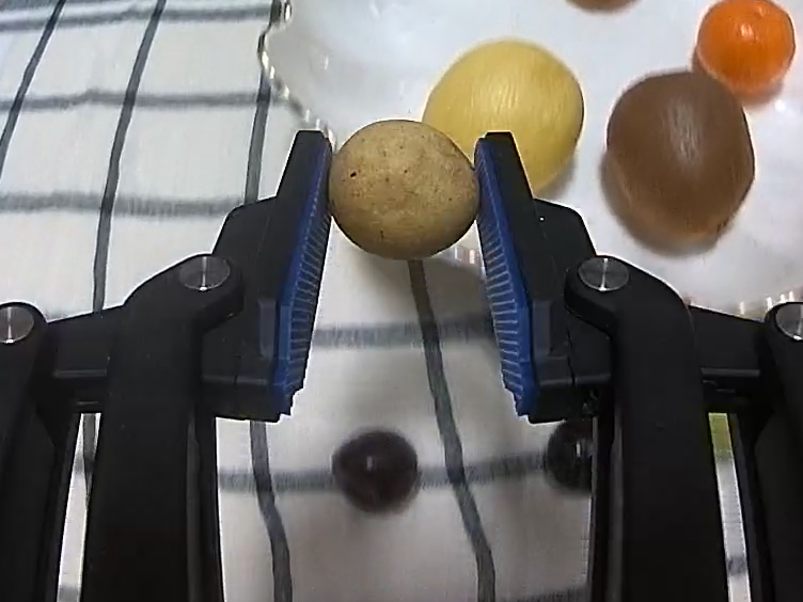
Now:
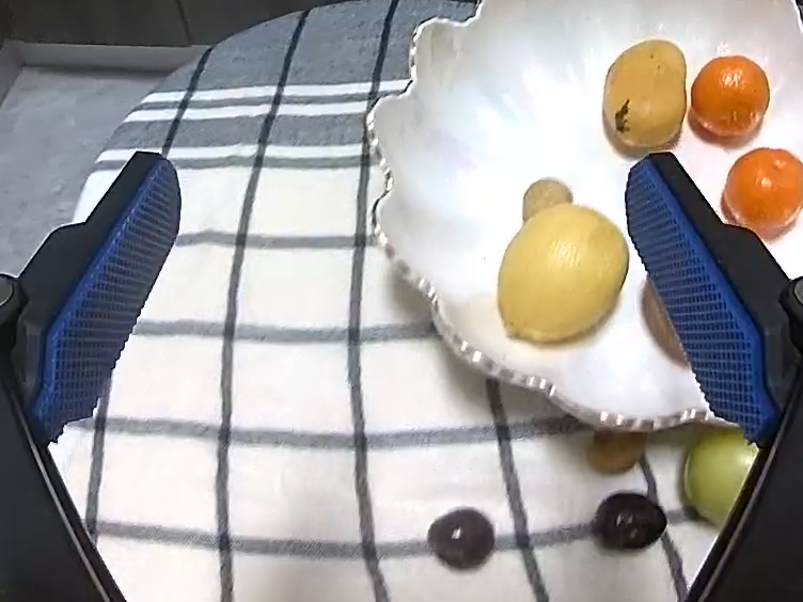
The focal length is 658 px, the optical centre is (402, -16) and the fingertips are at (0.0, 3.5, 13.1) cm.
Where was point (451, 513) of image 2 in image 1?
[361, 436]
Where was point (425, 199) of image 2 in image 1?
[334, 36]
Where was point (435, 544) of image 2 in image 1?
[341, 477]
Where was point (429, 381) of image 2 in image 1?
[339, 265]
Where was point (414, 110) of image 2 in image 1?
out of view
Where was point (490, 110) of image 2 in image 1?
out of view
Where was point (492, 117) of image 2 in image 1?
out of view
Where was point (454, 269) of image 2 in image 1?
[367, 118]
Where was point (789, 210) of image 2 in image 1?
[774, 67]
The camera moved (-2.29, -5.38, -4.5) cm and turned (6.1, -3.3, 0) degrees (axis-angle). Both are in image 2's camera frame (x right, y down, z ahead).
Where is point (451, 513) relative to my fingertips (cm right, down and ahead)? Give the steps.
Match in image 1: (361, 436)
Lens distortion: too large to triangulate
Depth ≈ 19.3 cm
Right of the camera ≈ 1.9 cm
Down from the camera ≈ 20.5 cm
From the fingertips = (right, down, depth) − fingertips = (1.9, 20.5, 19.3) − (0.0, 3.5, 13.1) = (1.9, 17.0, 6.2) cm
Between the fingers? no
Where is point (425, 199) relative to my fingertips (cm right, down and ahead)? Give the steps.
Match in image 1: (334, 36)
Lens distortion: too large to triangulate
Depth ≈ 30.5 cm
Right of the camera ≈ 1.1 cm
Down from the camera ≈ 10.3 cm
From the fingertips = (right, down, depth) − fingertips = (1.1, 10.3, 30.5) − (0.0, 3.5, 13.1) = (1.1, 6.8, 17.4) cm
Between the fingers? no
